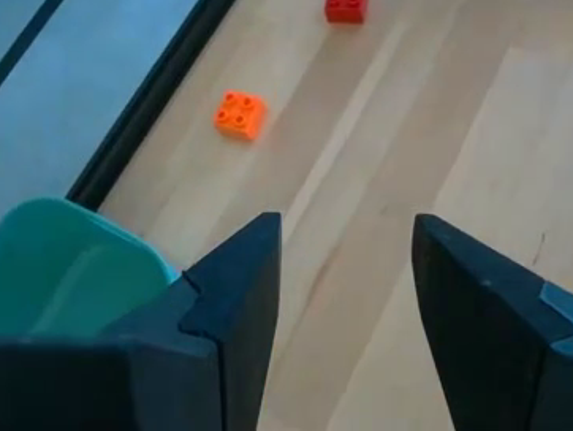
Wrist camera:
In reality, the small orange block is 0.036 m wide.
